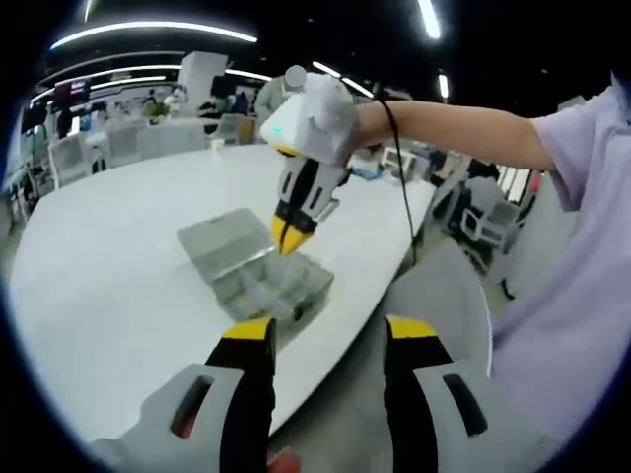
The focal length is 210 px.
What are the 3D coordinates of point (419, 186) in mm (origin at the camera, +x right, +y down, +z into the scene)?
(684, -319, 1379)

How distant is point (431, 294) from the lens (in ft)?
0.979

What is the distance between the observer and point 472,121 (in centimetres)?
17.1

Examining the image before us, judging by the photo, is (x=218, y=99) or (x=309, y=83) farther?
(x=218, y=99)

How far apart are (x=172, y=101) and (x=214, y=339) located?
148.96 inches

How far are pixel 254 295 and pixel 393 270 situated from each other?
32.1 centimetres

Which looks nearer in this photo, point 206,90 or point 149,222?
point 149,222

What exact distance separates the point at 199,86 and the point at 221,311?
18.238 ft

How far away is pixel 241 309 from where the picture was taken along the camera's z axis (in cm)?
29.0

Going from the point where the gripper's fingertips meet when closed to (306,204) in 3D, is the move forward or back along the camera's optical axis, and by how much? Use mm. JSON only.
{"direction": "forward", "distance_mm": 107}

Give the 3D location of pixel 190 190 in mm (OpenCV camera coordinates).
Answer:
(-438, -133, 580)

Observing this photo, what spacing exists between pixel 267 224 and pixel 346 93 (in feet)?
1.378

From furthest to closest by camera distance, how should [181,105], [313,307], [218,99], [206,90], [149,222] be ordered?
[206,90]
[218,99]
[181,105]
[149,222]
[313,307]

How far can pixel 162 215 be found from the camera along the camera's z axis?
433 millimetres

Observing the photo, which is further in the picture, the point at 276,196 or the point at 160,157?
the point at 160,157

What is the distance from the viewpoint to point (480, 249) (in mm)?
1932

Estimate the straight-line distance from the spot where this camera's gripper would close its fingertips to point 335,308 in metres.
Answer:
0.234

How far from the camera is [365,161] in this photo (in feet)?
5.283

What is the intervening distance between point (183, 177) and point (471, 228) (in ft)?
8.033

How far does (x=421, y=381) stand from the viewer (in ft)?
0.169

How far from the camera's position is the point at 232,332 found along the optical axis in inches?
3.31

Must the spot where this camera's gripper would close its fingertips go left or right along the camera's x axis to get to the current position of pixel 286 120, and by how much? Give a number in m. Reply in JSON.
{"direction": "left", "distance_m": 0.029}

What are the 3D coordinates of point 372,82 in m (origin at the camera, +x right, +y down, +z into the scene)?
(1.177, -3.657, 4.121)

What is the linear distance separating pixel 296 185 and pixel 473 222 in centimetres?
227.3

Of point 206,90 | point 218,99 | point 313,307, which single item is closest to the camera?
point 313,307

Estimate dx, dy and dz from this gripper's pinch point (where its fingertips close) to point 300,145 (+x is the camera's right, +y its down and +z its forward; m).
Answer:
(-0.017, -0.120, 0.036)

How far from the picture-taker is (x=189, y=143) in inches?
38.27
